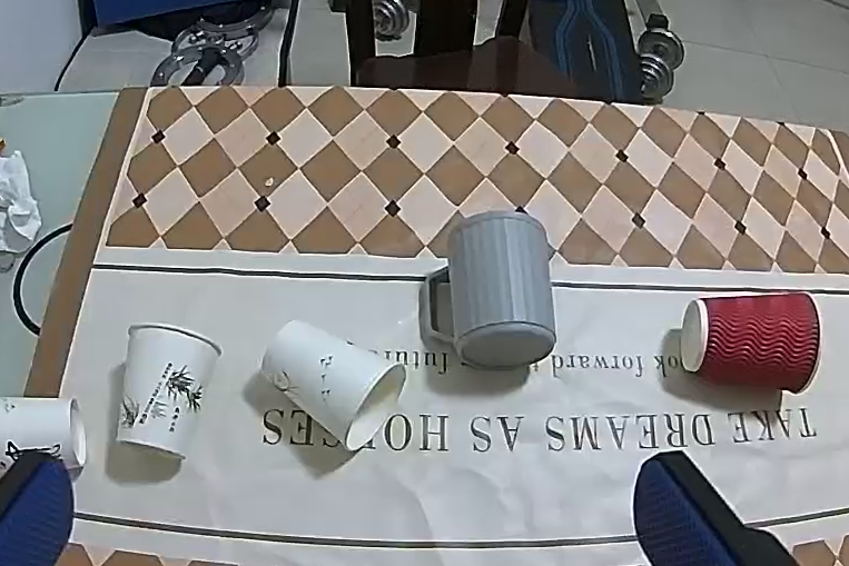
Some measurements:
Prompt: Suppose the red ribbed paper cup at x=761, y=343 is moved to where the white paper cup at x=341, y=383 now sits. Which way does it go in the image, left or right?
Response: left

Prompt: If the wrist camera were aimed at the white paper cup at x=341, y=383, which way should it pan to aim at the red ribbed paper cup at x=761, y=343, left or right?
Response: right

